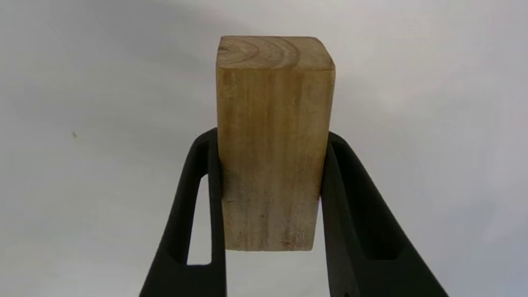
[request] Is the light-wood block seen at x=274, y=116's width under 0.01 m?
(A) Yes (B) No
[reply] B
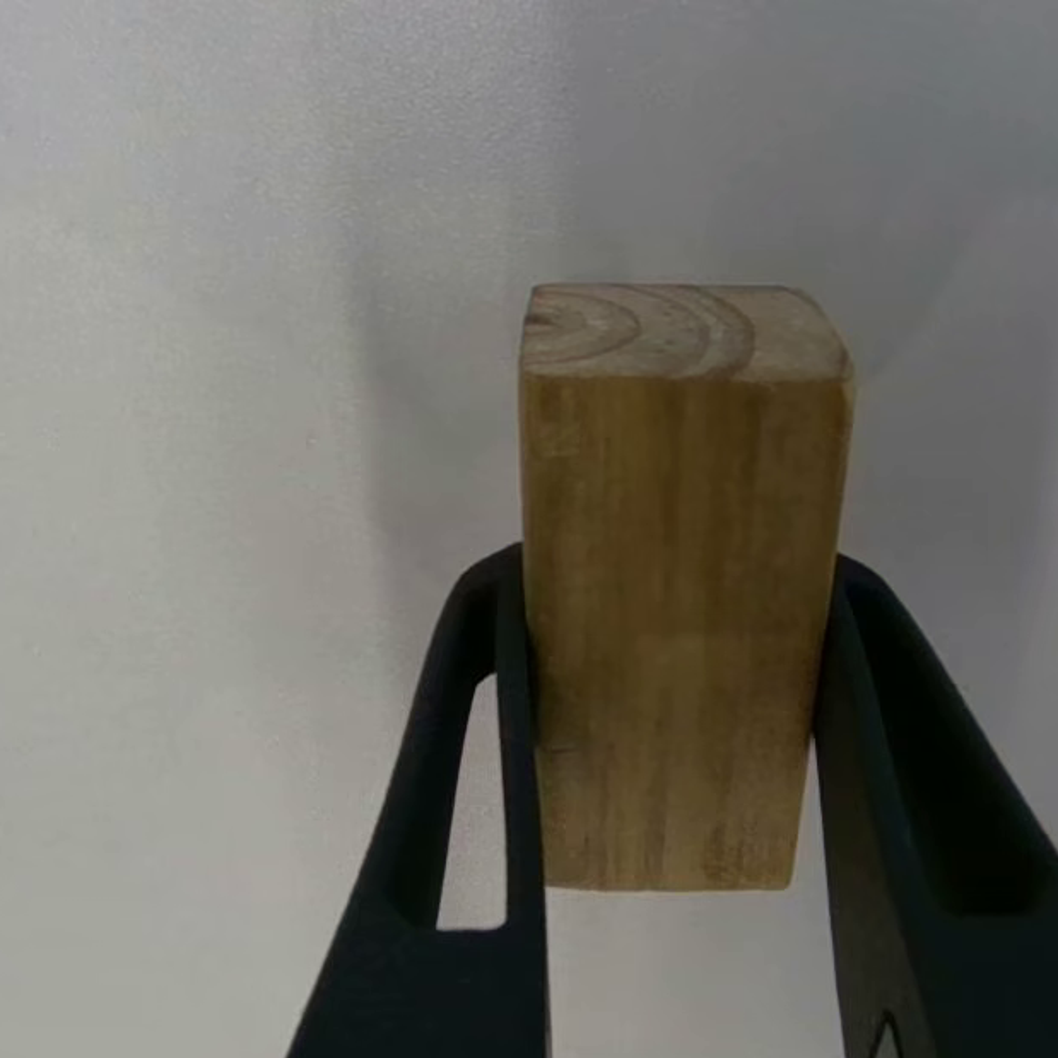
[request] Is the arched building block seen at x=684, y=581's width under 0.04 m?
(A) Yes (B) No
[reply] A
